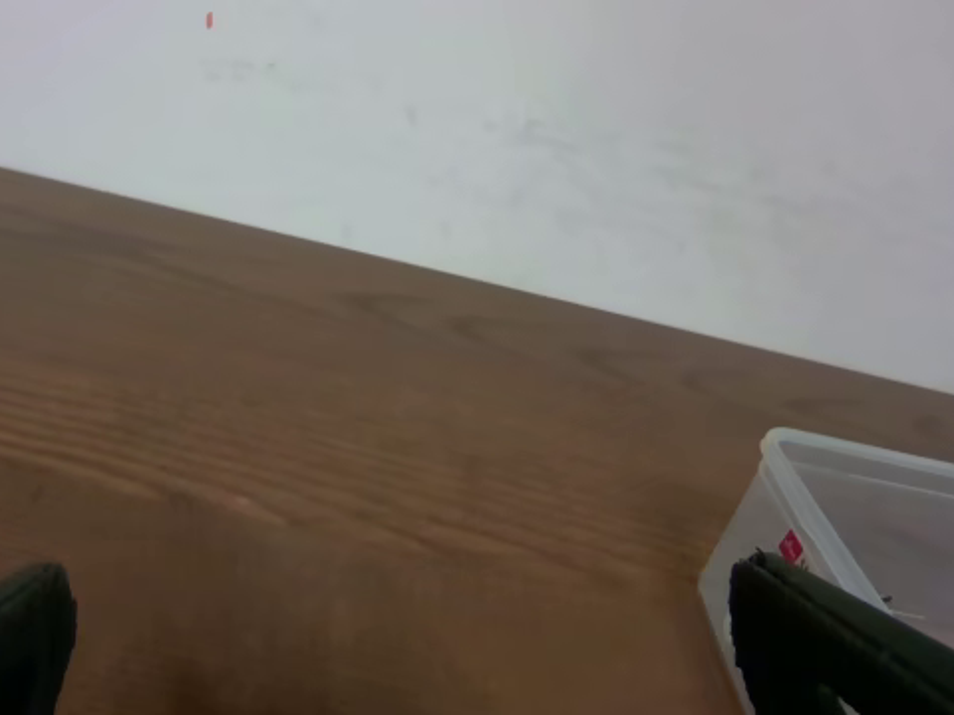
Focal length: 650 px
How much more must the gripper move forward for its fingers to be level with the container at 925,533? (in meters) 0.194m.
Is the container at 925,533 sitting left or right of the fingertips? Right.
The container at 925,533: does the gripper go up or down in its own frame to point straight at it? Down.
